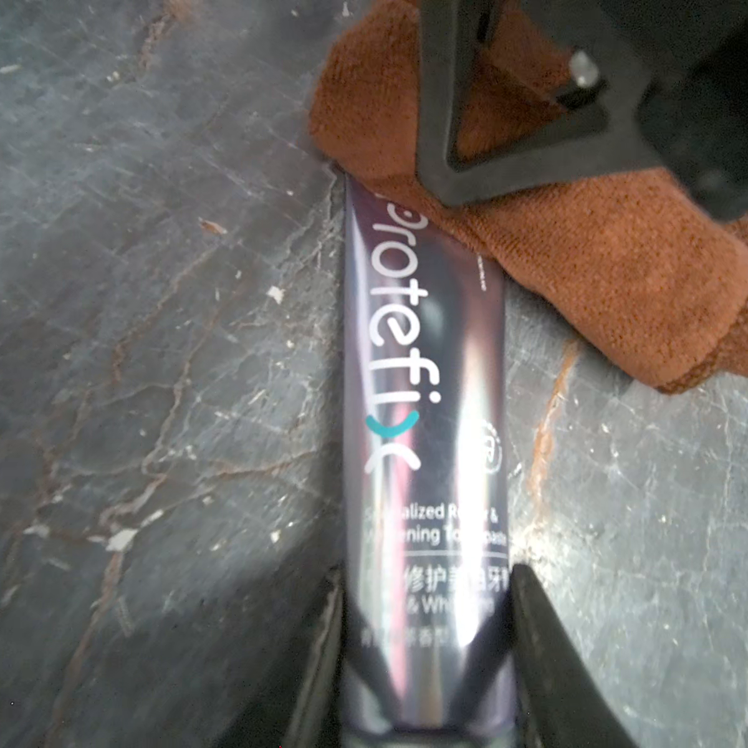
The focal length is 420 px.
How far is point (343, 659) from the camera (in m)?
0.082
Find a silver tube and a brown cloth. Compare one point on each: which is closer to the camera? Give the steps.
Silver tube: pixel (423, 406), depth ≈ 9.2 cm
Brown cloth: pixel (664, 284), depth ≈ 11.9 cm
Depths: 9.2 < 11.9
Closer to the camera: silver tube
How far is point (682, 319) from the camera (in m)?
0.121
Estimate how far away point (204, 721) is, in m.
0.084
